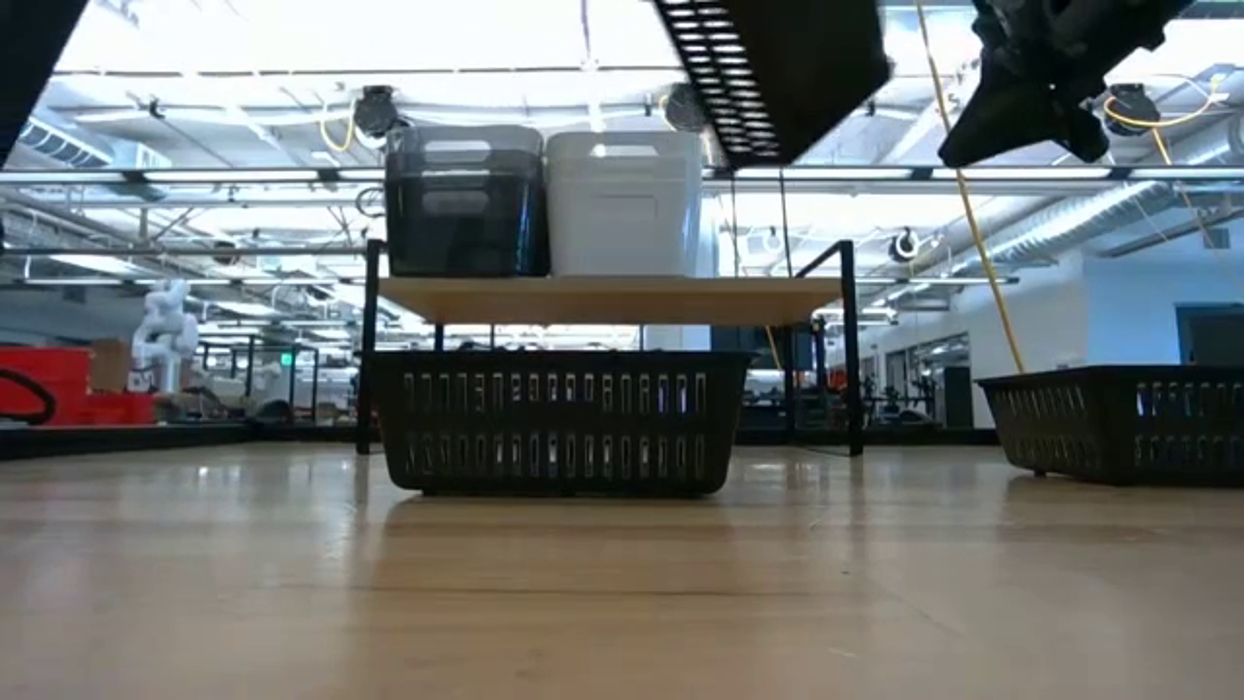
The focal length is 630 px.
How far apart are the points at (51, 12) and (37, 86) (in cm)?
4.6
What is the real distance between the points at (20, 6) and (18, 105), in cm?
5.8
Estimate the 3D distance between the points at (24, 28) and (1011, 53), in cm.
63.7
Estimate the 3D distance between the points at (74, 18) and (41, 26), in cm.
2.2
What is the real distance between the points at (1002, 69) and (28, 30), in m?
0.641
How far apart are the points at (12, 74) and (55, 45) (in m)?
0.032
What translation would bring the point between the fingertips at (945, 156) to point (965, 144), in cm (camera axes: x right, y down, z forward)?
0.7, -0.4, -1.6
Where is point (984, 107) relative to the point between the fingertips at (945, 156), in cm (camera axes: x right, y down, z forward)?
1.4, -2.7, -3.0
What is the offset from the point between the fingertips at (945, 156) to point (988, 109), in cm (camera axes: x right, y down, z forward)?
1.4, -2.4, -3.5
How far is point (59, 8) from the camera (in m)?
0.392
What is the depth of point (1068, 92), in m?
0.465
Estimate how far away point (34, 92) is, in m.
0.397
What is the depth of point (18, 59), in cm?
38.2
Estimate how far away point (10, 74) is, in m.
0.381
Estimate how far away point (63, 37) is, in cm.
40.1
